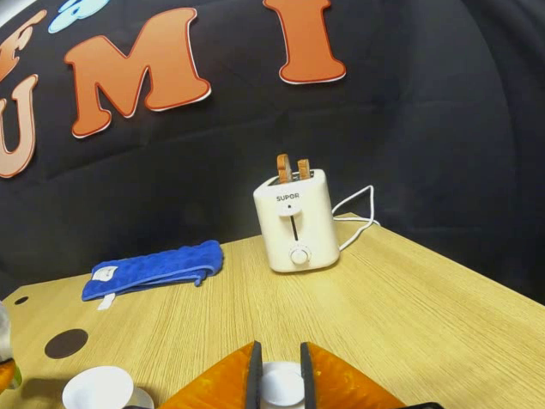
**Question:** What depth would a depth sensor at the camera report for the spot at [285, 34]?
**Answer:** 21.5 inches

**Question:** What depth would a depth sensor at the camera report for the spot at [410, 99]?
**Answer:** 22.8 inches

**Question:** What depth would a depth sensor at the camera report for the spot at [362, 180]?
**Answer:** 27.3 inches

